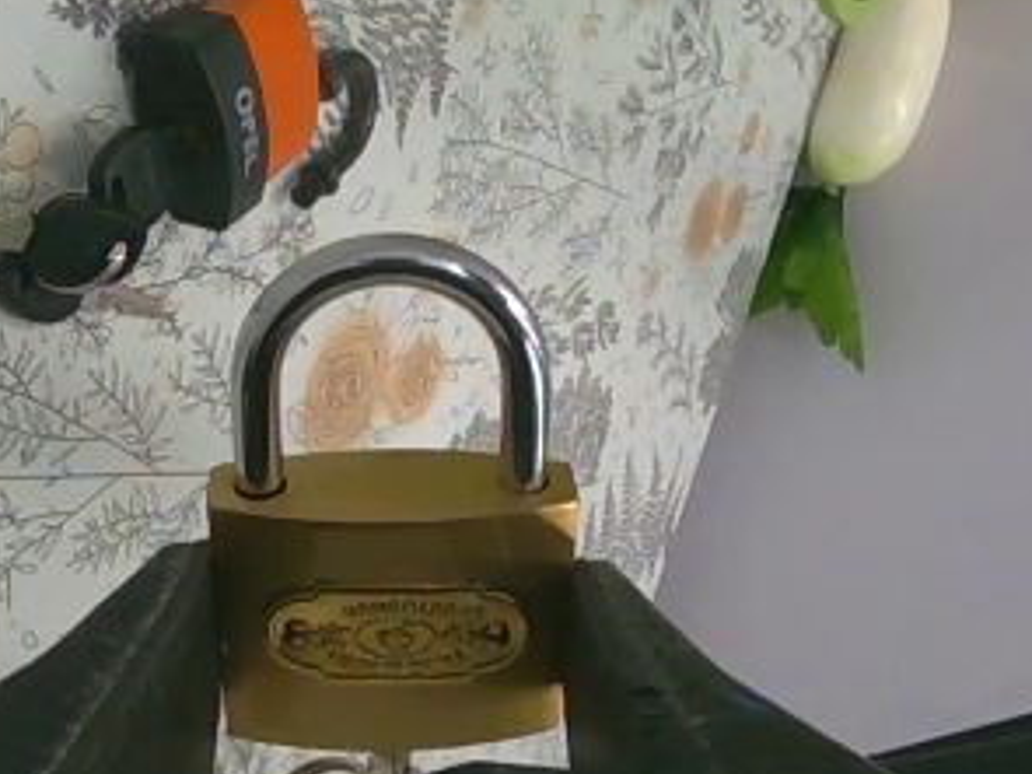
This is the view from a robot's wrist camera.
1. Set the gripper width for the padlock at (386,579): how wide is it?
approximately 3.6 cm
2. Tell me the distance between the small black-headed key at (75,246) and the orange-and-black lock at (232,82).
approximately 4.9 cm
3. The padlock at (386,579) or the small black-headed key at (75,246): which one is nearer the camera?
the padlock
